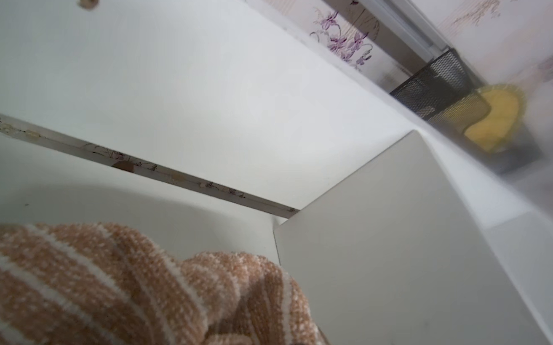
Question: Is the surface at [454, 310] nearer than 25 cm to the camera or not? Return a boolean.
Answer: True

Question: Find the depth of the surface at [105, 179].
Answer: 14.7 cm.

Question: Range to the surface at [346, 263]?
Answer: 16.1 cm.

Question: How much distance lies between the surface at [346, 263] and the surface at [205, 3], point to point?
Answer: 13.4 cm.

